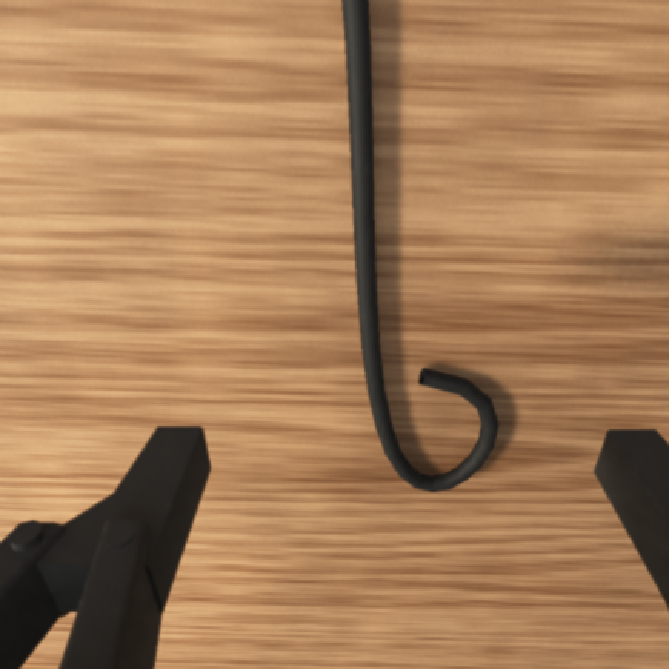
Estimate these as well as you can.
What distance separates the spot at pixel <272, 163> from the camera? Reply in plain English.
Looking through the camera, the spot at pixel <272, 163> is about 5.8 inches away.
Can you estimate how far the spot at pixel <259, 591> is from the spot at pixel <316, 545>? Reply in plain English.
A string stretched from the spot at pixel <316, 545> to the spot at pixel <259, 591> would measure 1.9 inches.
Which has the larger distance to the camera, the spot at pixel <320, 459> or the spot at pixel <342, 592>? Reply in plain English.
Of the spot at pixel <320, 459> and the spot at pixel <342, 592>, the camera is farther from the spot at pixel <342, 592>.
I want to know how far the spot at pixel <316, 545> is from the camera. Reply in plain English.
Seen from the camera, the spot at pixel <316, 545> lies at a depth of 9.6 inches.
What's the camera depth reading for the spot at pixel <251, 654>? Reply in plain English.
Measured from the camera, the spot at pixel <251, 654> is 11.8 inches away.
In terms of distance to the camera, which is greater: the spot at pixel <259, 591> or the spot at pixel <579, 40>? Reply in plain English.
Of the pair the spot at pixel <259, 591> and the spot at pixel <579, 40>, the one farther out is the spot at pixel <259, 591>.
